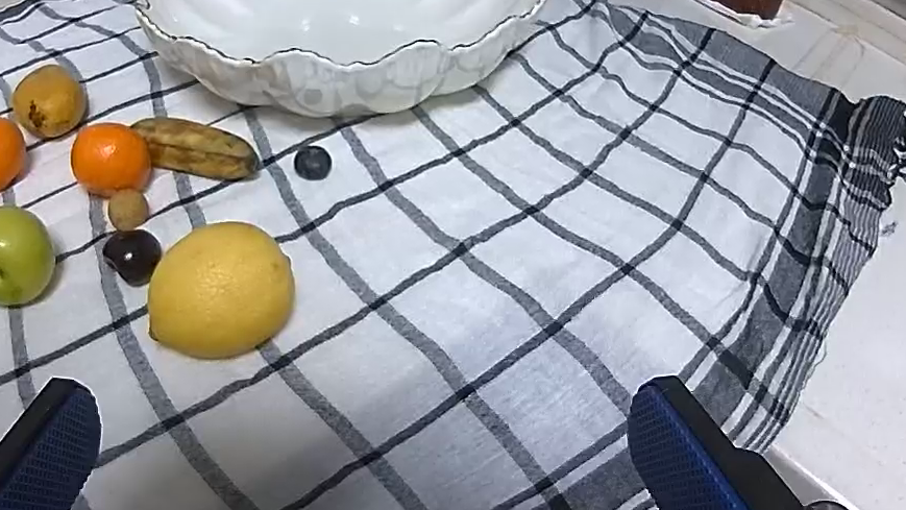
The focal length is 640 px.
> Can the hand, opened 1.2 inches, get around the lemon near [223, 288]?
No.
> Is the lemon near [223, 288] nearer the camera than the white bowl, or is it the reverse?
Going with the lemon.
